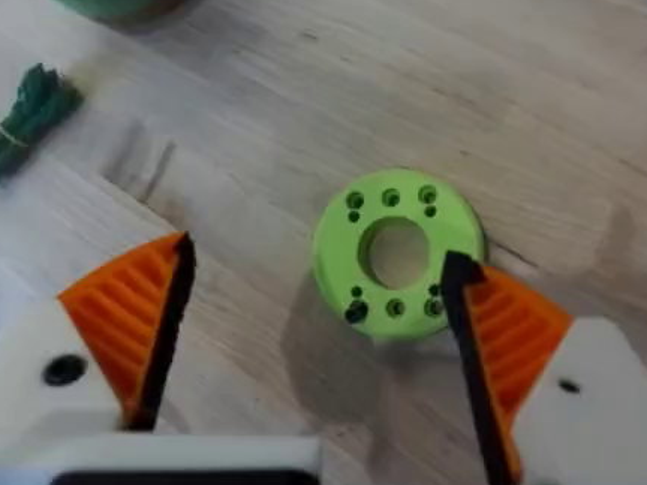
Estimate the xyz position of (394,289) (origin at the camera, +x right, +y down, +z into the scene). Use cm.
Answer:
(3.8, 2.5, 29.2)

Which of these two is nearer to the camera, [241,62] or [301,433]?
[301,433]

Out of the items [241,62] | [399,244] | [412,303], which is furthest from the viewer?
[241,62]

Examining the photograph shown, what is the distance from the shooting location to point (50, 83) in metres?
0.369

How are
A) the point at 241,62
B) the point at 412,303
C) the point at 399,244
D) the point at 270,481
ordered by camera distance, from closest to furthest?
the point at 270,481 < the point at 412,303 < the point at 399,244 < the point at 241,62

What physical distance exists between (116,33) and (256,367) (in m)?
0.256

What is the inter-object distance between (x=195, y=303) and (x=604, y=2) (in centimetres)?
28.1

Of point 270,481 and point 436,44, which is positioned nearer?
point 270,481

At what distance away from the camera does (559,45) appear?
0.952ft

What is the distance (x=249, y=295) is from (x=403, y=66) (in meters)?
0.161

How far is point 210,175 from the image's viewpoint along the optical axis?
343 mm

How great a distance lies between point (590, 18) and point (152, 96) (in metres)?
0.268

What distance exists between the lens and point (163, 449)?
0.116 m

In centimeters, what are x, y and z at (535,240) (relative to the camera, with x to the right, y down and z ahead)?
(10.7, -0.1, 28.1)

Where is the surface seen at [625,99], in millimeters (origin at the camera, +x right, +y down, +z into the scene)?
(152, -72, 277)

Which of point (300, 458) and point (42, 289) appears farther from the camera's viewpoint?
point (42, 289)

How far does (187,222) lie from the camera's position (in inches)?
13.50

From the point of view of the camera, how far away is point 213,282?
332mm

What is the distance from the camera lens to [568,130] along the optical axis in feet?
0.929

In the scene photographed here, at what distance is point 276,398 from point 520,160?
0.608 ft

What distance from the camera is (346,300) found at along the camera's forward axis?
0.286 metres

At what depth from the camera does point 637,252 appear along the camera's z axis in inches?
10.51

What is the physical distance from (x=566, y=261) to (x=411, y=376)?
0.098 meters
